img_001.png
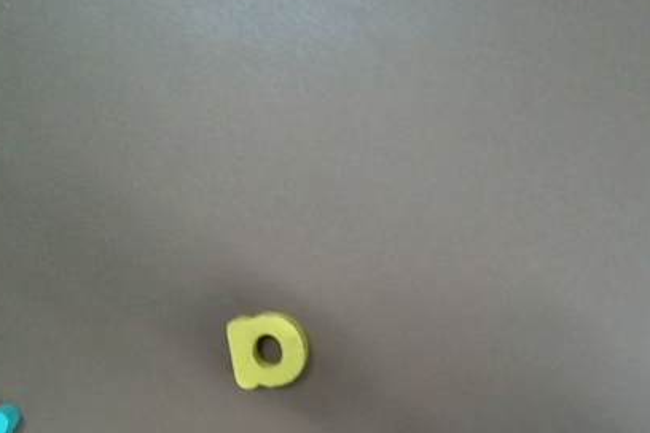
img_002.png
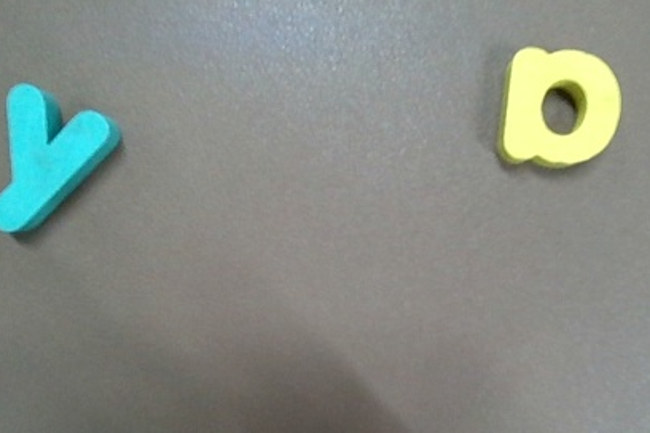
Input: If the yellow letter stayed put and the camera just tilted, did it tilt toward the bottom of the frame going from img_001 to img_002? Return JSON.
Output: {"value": "yes"}
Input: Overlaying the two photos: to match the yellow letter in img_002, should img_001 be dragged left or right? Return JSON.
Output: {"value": "right"}
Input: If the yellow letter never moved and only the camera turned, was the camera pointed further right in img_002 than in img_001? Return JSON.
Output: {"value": "no"}
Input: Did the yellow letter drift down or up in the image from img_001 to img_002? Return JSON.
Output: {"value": "up"}
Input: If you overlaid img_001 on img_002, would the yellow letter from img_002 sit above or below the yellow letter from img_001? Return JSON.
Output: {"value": "above"}
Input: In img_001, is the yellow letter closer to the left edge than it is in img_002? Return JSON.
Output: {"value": "yes"}
